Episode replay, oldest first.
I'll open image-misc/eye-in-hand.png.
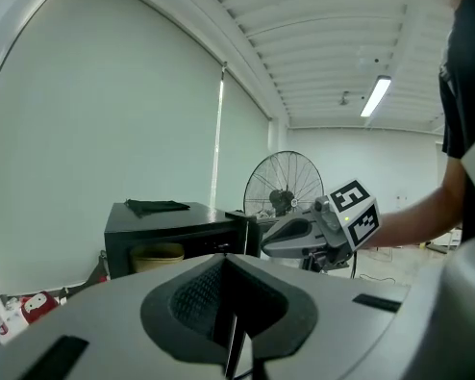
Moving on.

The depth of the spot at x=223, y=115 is 1.63 m.
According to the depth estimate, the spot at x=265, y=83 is 2.12 m from the camera.
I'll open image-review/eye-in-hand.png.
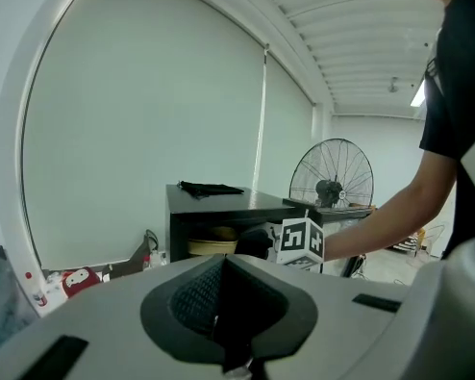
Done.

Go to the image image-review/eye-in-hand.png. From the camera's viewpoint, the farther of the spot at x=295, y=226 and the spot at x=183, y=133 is the spot at x=183, y=133.
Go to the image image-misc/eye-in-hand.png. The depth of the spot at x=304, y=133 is 3.72 m.
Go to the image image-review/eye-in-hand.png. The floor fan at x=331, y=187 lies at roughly 1.07 m from the camera.
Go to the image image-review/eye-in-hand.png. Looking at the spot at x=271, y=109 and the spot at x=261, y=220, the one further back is the spot at x=271, y=109.
